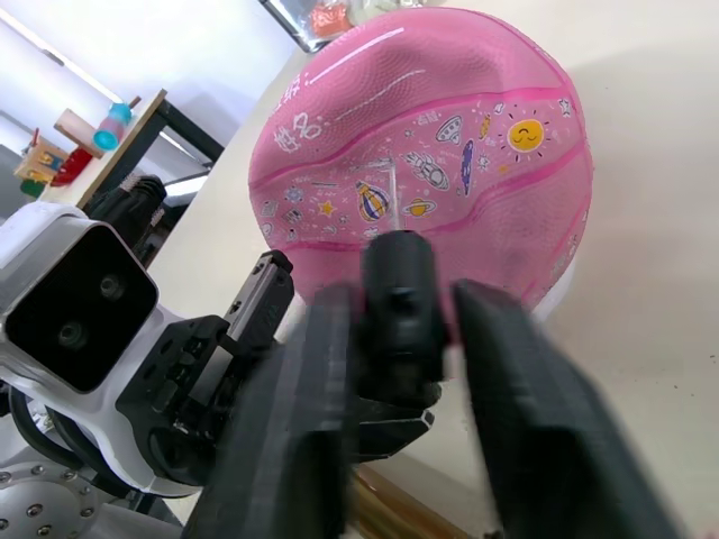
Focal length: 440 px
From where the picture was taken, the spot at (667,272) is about 20.2 centimetres away.
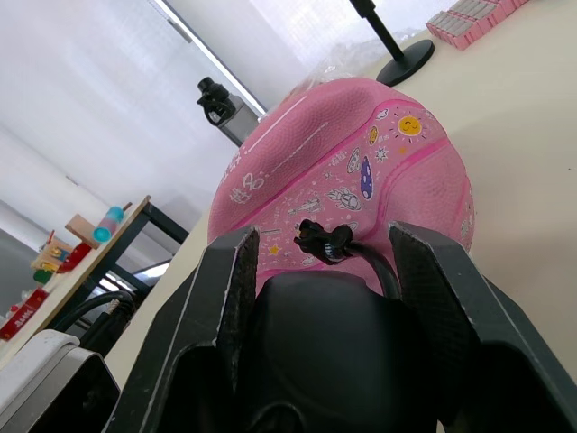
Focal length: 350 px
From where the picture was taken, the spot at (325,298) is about 7.3 centimetres away.
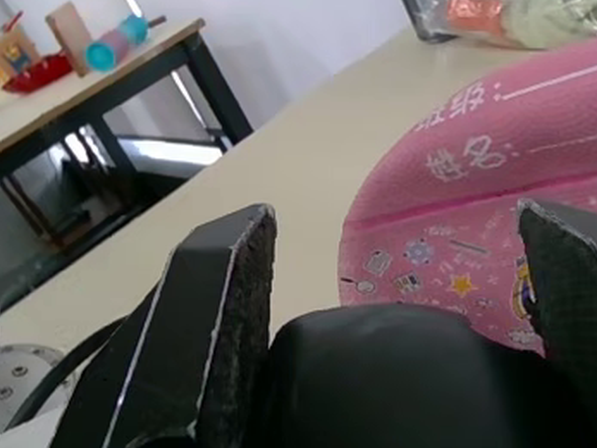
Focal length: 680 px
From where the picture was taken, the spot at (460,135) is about 21.7 centimetres away.
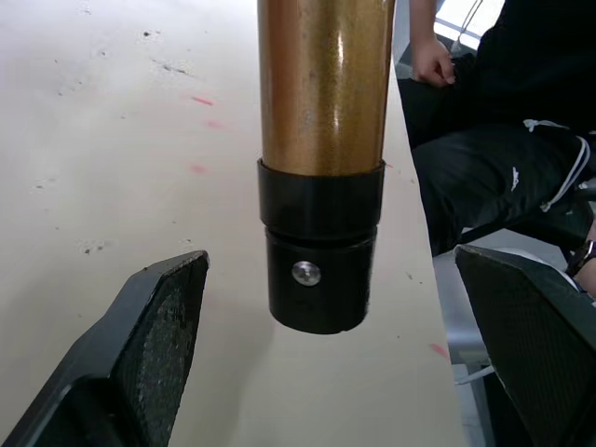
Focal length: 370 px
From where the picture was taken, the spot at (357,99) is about 7.6 centimetres away.
